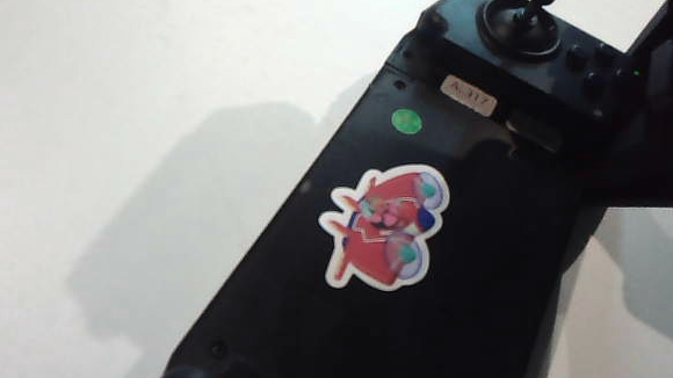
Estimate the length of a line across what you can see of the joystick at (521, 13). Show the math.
Physical size ≈ 2.6 cm
Edges: (482, 10), (552, 16)
Size in the image = √((552 - 482)² + (16 - 10)²) = 70 px
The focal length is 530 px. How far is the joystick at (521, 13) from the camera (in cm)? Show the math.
Depth = focal length · physical size / size in the image = 530 · 2.6 / 70 = 19.7 cm
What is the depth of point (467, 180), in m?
0.167
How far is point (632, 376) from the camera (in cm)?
18.8
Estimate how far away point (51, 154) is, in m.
0.161
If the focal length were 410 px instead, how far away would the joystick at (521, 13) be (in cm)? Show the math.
Depth = focal length · physical size / size in the image = 410 · 2.6 / 70 = 15.2 cm
